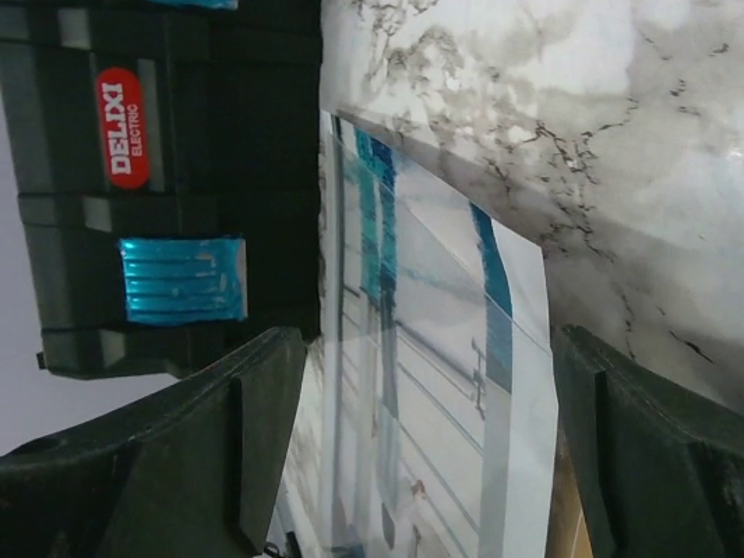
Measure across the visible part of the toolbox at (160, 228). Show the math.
Real size: about 26.7 cm
Edge pixels: (160, 6), (160, 371)
Size in pixels = 371 - 6 = 365 px
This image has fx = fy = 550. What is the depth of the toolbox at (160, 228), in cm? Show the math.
Distance from the camera = focal length * real size / size in pixels = 550 * 26.7 / 365 = 40.2 cm
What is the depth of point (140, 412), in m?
0.086
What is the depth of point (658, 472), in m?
0.074
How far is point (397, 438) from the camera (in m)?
0.334
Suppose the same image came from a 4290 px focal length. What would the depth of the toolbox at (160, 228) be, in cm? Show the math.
Distance from the camera = focal length * real size / size in pixels = 4290 * 26.7 / 365 = 313.8 cm
